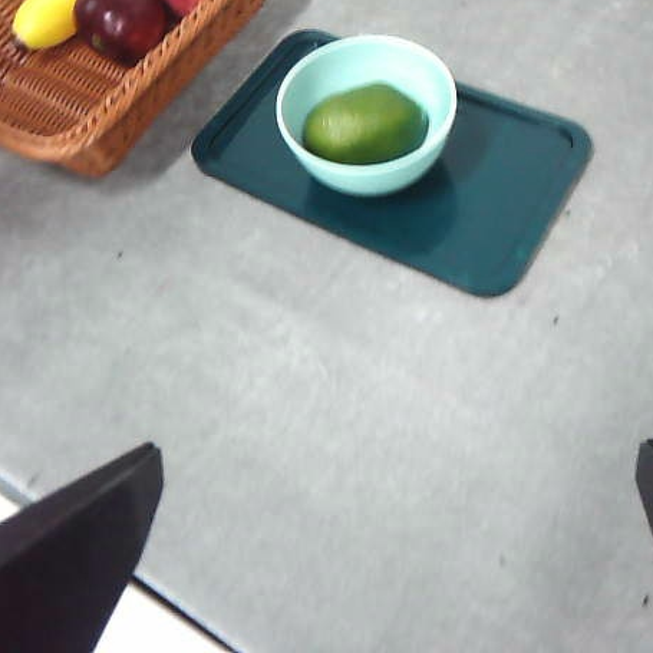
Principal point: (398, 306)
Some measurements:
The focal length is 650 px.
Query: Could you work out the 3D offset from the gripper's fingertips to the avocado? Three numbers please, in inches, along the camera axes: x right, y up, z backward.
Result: -0.9, 5.9, -11.9
